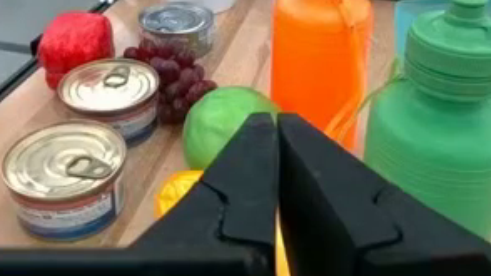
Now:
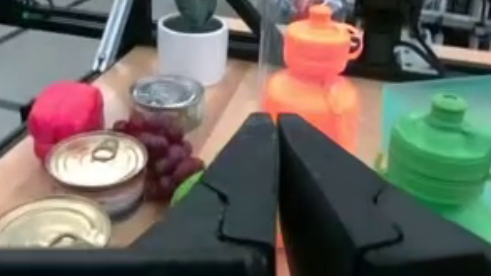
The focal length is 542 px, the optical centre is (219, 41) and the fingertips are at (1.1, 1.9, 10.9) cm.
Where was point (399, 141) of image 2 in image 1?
[416, 40]
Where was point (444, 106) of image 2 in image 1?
[463, 1]
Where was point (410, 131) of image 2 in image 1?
[427, 30]
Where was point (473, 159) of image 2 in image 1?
out of view
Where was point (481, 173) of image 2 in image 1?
out of view
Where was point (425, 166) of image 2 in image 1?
[442, 64]
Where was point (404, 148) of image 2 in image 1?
[422, 46]
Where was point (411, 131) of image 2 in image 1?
[429, 30]
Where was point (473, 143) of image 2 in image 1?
out of view
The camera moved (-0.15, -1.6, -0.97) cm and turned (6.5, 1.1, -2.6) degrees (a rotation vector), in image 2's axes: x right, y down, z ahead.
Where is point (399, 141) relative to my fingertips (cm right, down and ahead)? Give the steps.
Same point in image 1: (416, 40)
Lens distortion: small
Without the rotation = (416, 40) rotated by (-6.5, -1.1, 2.6) degrees = (404, 110)
Parallax in y = 110 - 141 = -31 px
Pixels from centre = 110 - 41 = 69 px
Depth = (focal length · move down - pixels from centre · move ahead) / parallax = (542 · (-1.6) - 69 · (-0.97)) / (-31) = (-867.2 - (-66.93)) / (-31) = -800.27 / (-31) = 25.8 cm
Right of the camera = (x - centre x) · depth / focal length = (399 - 219) · 25.8 / 542 = 8.6 cm
Down from the camera = (y - centre y) · depth / focal length = (141 - 41) · 25.8 / 542 = 4.8 cm
From the fingertips = (right, down, depth) - fingertips = (8.6, 4.8, 25.8) - (1.1, 1.9, 10.9) = (7.5, 2.9, 14.9) cm
Is that point where the fingertips would close? no
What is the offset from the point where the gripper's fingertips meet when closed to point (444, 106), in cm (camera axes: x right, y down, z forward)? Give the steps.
Same point in image 1: (463, 1)
Lens distortion: small
Without the rotation = (463, 1) rotated by (-6.5, -1.1, 2.6) degrees = (451, 73)
Parallax in y = 73 - 106 = -33 px
Pixels from centre = 73 - 41 = 32 px
Depth = (focal length · move down - pixels from centre · move ahead) / parallax = (542 · (-1.6) - 32 · (-0.97)) / (-33) = (-867.2 - (-31.04)) / (-33) = -836.16 / (-33) = 25.3 cm
Right of the camera = (x - centre x) · depth / focal length = (444 - 219) · 25.3 / 542 = 10.5 cm
Down from the camera = (y - centre y) · depth / focal length = (106 - 41) · 25.3 / 542 = 3.0 cm
From the fingertips = (right, down, depth) - fingertips = (10.5, 3.0, 25.3) - (1.1, 1.9, 10.9) = (9.4, 1.1, 14.4) cm
Is that point where the fingertips would close? no
